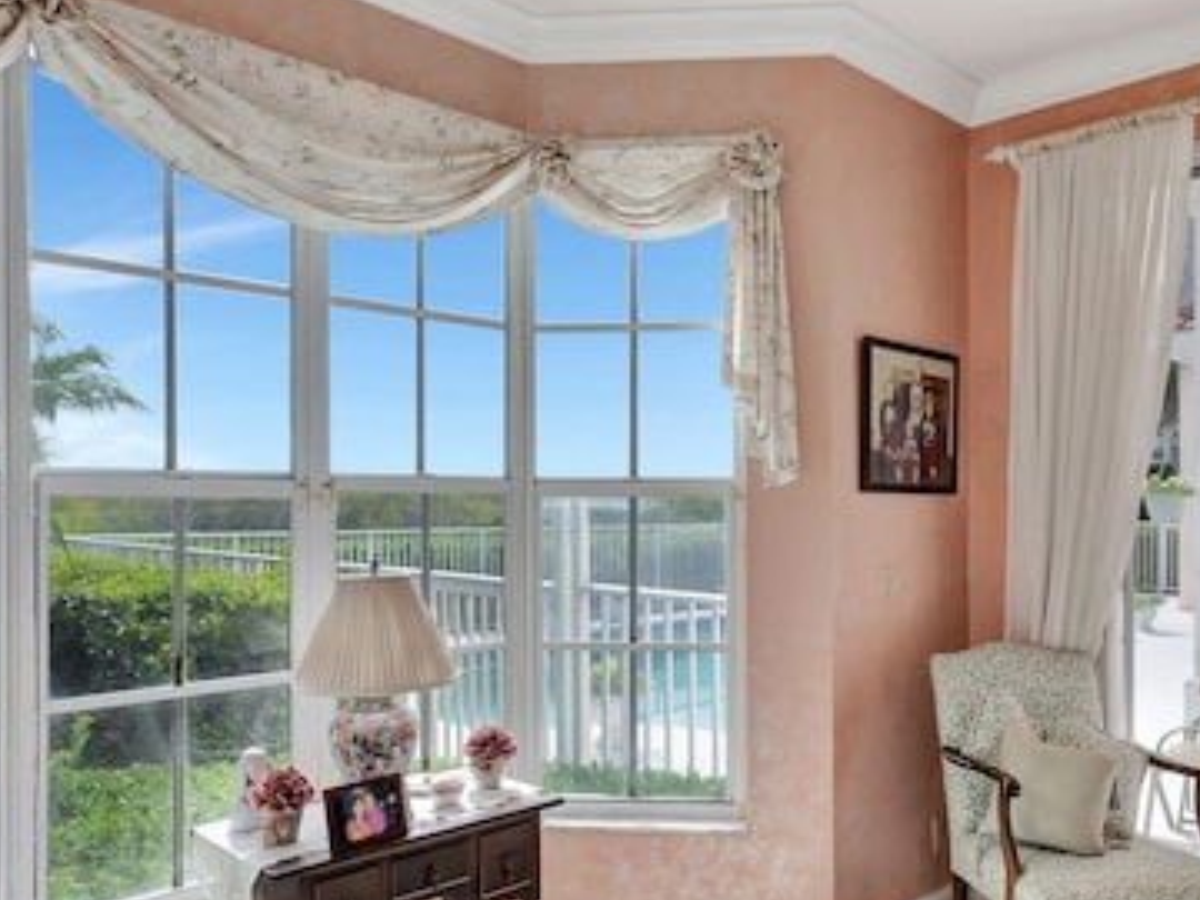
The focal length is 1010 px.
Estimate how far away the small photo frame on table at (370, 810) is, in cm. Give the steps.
Opposite edges: (325, 824), (408, 803)
Physical size ≈ 18.0 cm
Size in pixels = sqrt((408 - 325)^2 + (824 - 803)^2) = 86 px
Depth = focal length * physical size / size in pixels = 1010 * 18.0 / 86 = 211.4 cm
